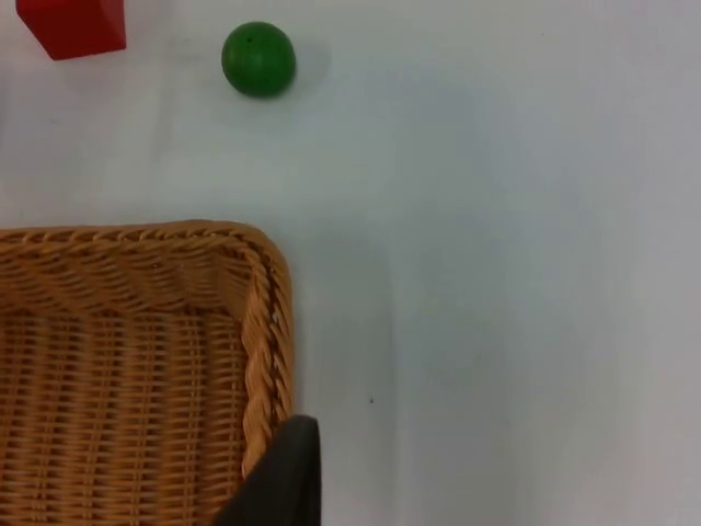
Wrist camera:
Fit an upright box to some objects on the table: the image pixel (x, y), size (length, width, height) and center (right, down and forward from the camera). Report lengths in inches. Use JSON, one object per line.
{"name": "green ball", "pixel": [259, 59], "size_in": [1.6, 1.4, 1.5], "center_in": [-2.2, -4.7, 16.4]}

